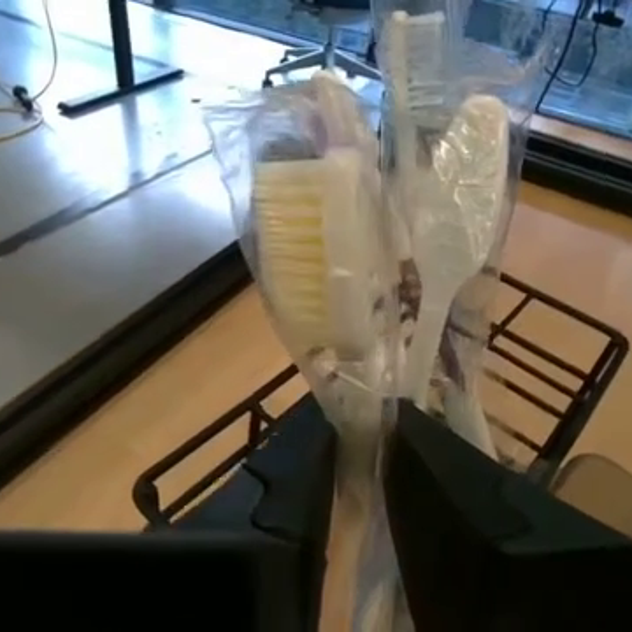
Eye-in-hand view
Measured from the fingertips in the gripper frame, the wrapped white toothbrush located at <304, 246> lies 1.0 centimetres to the left, 3.4 centimetres up and 0.0 centimetres forward.
